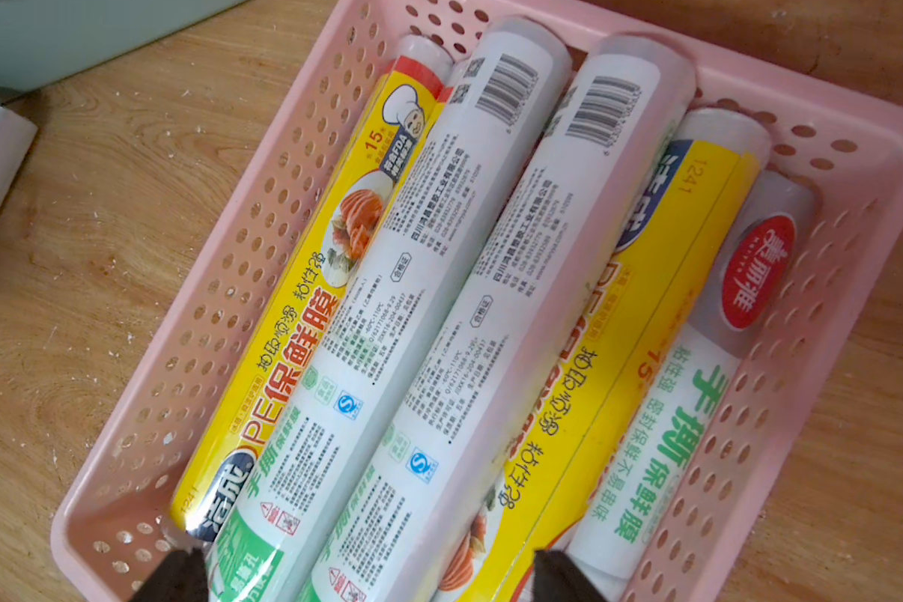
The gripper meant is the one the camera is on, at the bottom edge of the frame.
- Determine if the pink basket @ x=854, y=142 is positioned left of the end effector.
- No.
